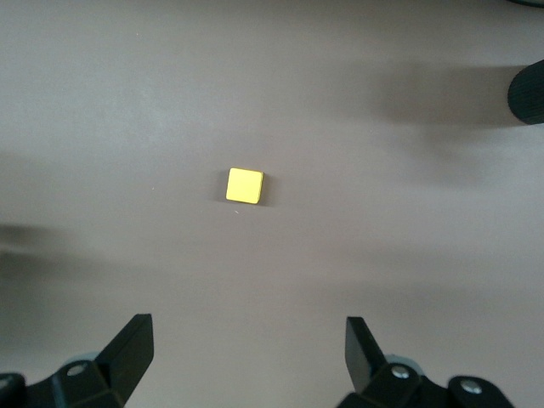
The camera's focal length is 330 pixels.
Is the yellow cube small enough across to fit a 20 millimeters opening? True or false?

False

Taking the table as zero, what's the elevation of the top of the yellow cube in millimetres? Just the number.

50

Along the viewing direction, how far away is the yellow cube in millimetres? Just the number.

514

